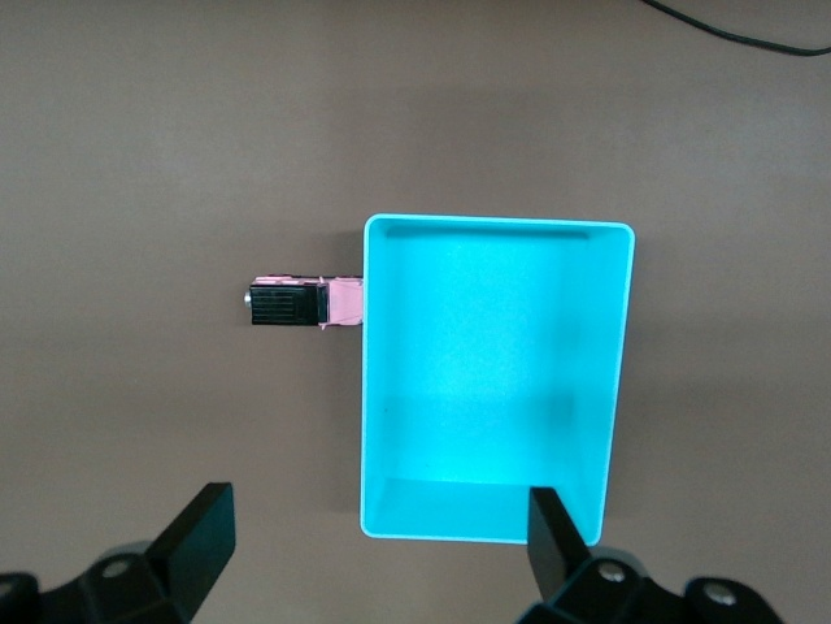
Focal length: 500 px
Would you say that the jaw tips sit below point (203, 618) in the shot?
no
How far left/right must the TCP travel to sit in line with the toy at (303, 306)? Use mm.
left by 106
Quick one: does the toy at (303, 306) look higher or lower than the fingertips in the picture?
higher
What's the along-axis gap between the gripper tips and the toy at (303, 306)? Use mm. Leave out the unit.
365
